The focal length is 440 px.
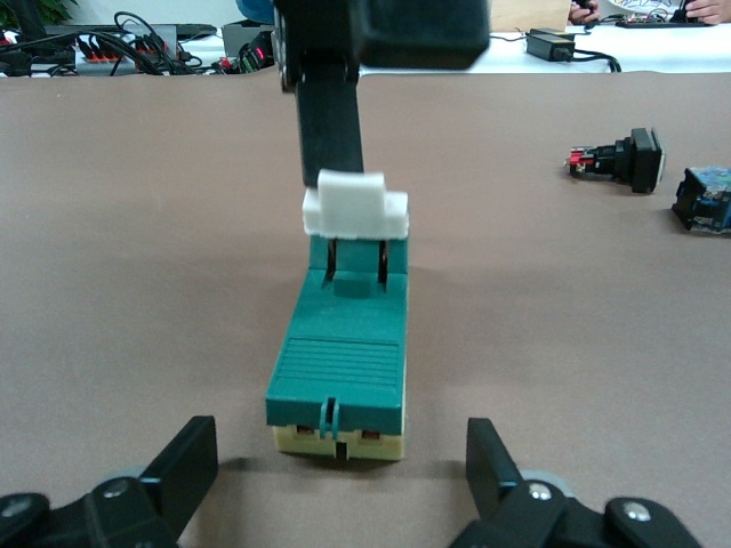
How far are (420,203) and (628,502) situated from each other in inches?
9.28

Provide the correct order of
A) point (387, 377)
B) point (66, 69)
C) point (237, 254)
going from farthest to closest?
point (66, 69) > point (237, 254) > point (387, 377)

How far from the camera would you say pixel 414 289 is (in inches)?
9.07

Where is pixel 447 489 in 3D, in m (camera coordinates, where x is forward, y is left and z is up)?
(0.142, -0.025, -0.068)

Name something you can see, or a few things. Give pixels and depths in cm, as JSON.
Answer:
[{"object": "load switch", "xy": [342, 355], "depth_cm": 15.1}]

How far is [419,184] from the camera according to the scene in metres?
0.338

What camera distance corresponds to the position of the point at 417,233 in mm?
277

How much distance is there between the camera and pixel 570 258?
9.92 inches

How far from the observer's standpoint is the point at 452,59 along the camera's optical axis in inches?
5.07

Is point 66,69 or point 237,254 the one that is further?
point 66,69

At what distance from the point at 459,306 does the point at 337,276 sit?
7.0cm

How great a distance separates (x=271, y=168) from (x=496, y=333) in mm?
245

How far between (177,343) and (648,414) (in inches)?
7.69

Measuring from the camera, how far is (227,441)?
15.8 centimetres

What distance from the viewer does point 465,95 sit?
0.559 m

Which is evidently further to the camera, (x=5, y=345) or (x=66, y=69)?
(x=66, y=69)

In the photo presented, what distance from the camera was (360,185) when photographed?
0.543 ft

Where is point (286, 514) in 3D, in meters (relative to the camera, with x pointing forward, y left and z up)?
(0.136, 0.026, -0.073)
